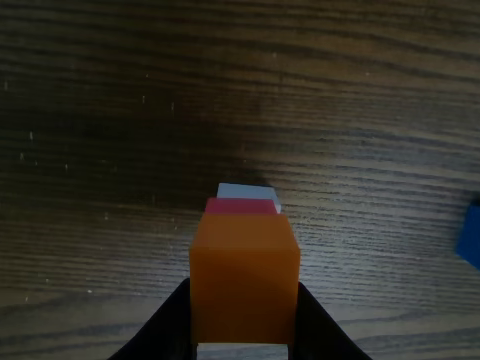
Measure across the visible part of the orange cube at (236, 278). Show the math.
Real size ≈ 2.7 cm
Edges: (190, 278), (298, 279)
Apparent size = √((298 − 190)² + (279 − 278)²) = 108 px
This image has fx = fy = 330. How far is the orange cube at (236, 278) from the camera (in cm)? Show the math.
Distance = focal length × real size / apparent size = 330 × 2.7 / 108 = 8.3 cm
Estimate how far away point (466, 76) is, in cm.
14.2
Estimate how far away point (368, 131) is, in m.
0.147
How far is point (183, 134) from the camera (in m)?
0.146
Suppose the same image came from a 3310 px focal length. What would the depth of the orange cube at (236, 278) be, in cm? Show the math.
Distance = focal length × real size / apparent size = 3310 × 2.7 / 108 = 82.8 cm
